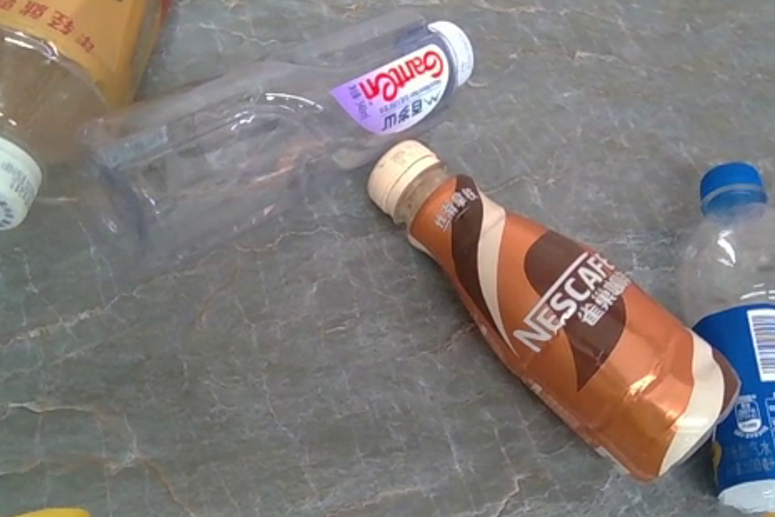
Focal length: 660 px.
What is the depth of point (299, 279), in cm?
26.3
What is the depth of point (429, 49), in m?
0.27
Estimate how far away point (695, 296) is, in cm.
30.6
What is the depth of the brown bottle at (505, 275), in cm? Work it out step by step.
Real size ≈ 16.1 cm
Edge pixels: (376, 167), (704, 441)
Size in pixels = sqrt((704 - 376)^2 + (441 - 167)^2) = 427 px
Depth = focal length * real size / size in pixels = 660 * 16.1 / 427 = 24.9 cm
